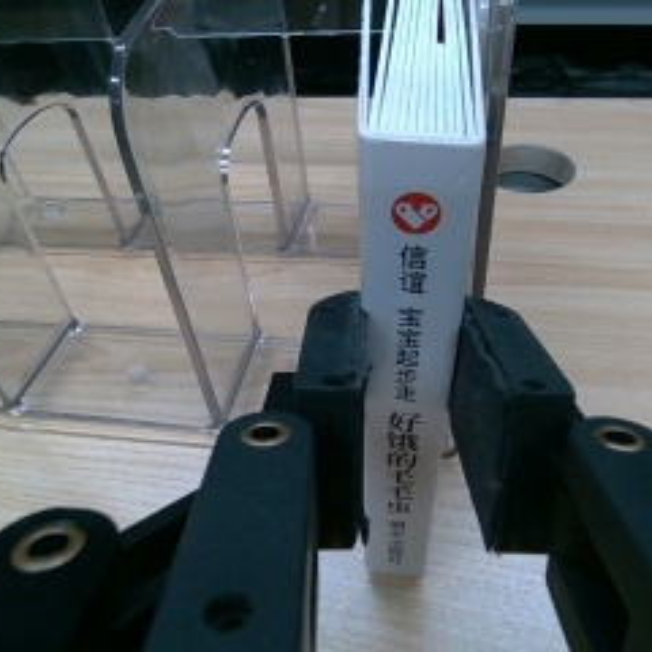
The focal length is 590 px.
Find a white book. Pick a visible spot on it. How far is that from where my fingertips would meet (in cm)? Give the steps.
Where the fingertips would meet: pixel (407, 360), depth ≈ 11.2 cm
White book: pixel (403, 183), depth ≈ 7.6 cm
Forward = object depth - fingertip depth = 7.6 - 11.2 = -3.6 cm
Right of the fingertips ≈ -0.3 cm
Down from the fingertips ≈ -2.5 cm
Straight-line distance = √(forward² + right² + down²) = √((-3.6)² + (-0.3)² + (-2.5)²) = 4.4 cm
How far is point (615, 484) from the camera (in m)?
0.06
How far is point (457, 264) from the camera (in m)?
0.08
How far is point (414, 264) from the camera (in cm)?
8.4
